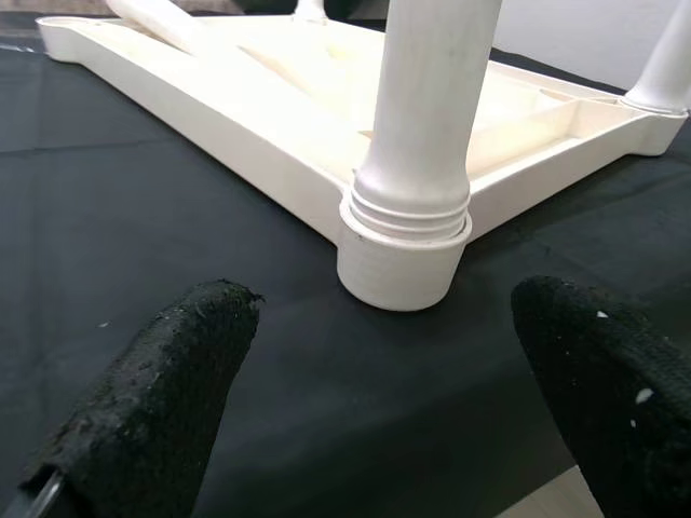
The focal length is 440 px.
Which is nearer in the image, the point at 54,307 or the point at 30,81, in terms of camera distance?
the point at 54,307

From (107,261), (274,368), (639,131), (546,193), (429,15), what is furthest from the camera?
(639,131)

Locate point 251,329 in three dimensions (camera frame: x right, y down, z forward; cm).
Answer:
(-2.3, 1.6, 10.1)

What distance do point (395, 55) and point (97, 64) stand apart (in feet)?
1.174

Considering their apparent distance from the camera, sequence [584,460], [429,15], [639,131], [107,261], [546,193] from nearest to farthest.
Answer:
[584,460] < [429,15] < [107,261] < [546,193] < [639,131]

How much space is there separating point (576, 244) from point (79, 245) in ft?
0.822

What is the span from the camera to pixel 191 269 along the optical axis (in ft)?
0.629

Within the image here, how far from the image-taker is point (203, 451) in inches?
2.89

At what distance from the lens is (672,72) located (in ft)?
1.157

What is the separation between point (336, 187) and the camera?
0.619 feet

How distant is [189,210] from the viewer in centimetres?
22.7

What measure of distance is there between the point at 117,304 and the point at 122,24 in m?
0.391

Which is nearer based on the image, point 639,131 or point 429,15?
point 429,15

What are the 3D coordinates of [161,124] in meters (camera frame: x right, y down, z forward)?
(-0.136, -0.099, 0.315)

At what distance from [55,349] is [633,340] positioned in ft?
0.547

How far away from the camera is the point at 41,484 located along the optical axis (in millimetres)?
51

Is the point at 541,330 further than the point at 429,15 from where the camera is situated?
No

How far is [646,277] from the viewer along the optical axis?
0.222m

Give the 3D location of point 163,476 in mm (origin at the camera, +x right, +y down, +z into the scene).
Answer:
(-26, 30, 62)

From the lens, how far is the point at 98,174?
0.250 meters

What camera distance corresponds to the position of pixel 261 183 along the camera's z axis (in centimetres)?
24.2

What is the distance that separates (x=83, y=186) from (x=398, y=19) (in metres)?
0.196

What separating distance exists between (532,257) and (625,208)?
0.109 metres
